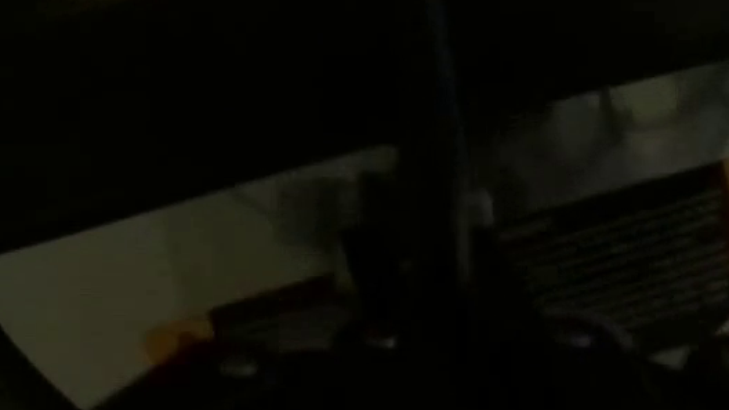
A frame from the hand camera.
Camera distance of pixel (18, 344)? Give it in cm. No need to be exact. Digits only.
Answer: 23
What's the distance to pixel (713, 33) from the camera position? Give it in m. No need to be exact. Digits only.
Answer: 0.20
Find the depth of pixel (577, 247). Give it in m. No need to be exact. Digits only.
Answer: 0.21
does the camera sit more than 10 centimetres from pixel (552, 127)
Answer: Yes
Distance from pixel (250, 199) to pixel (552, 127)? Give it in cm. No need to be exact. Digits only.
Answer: 6
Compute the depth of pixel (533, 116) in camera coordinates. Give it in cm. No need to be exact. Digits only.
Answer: 21
